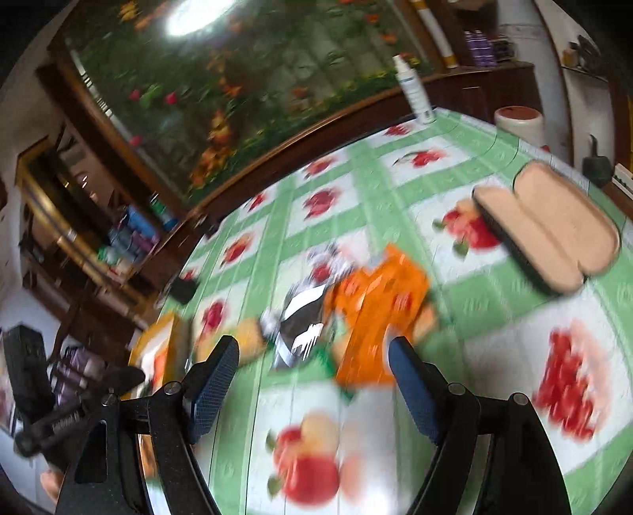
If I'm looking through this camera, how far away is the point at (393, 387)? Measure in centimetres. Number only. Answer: 17
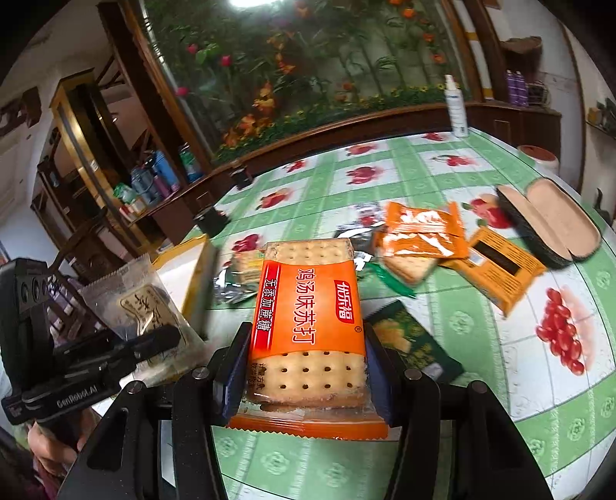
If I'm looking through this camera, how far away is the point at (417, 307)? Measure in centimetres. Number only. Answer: 20
